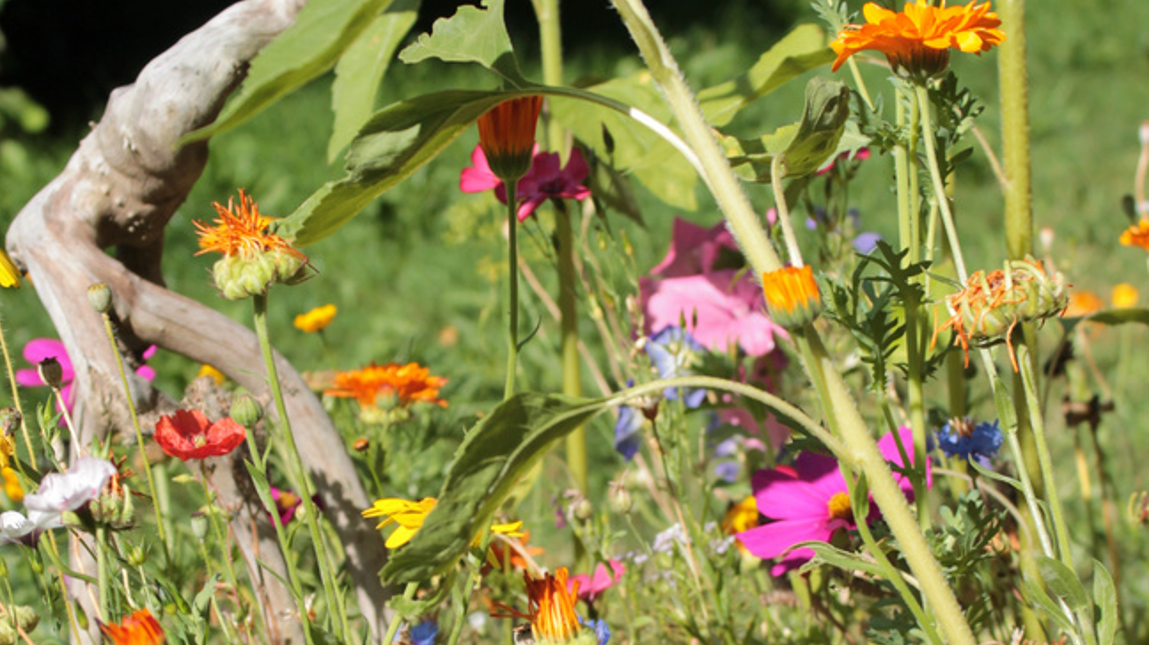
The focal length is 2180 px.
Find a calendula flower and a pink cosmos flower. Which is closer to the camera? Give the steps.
Calendula flower: pixel (921, 36), depth ≈ 65.2 cm
Pink cosmos flower: pixel (811, 502), depth ≈ 80.6 cm
Compare the depths: 65.2 < 80.6
Closer: calendula flower
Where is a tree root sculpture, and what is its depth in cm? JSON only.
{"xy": [144, 310], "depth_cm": 87.7}
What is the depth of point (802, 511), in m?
0.804
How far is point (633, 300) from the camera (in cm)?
102.8
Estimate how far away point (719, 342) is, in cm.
100.2
